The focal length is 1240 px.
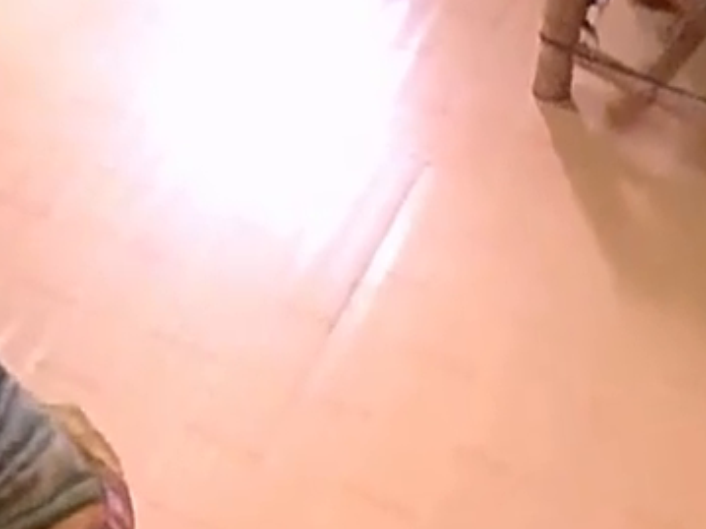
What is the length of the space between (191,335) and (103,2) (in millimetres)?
493

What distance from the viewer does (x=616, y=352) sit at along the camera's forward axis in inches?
50.75

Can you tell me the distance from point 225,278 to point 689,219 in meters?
0.52

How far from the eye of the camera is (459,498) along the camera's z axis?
3.774ft

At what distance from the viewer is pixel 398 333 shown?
1.25 meters

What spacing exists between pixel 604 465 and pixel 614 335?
0.17 meters

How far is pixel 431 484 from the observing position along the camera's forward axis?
1159 mm

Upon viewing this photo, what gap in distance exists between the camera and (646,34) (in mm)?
1399

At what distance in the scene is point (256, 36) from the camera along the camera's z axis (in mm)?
1474

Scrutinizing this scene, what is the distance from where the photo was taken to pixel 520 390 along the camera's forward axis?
1.23m

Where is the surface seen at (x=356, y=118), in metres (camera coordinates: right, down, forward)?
(0.006, -0.170, 1.438)

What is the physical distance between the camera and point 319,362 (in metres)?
1.23

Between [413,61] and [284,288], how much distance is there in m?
0.39

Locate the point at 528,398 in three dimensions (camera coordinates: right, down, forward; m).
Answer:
(0.175, 0.133, 1.226)

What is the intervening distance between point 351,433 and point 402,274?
0.19 meters

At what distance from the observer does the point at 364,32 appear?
150.7 cm

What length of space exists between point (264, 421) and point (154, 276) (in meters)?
0.20

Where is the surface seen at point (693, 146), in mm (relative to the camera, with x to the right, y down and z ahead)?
(369, -128, 1319)
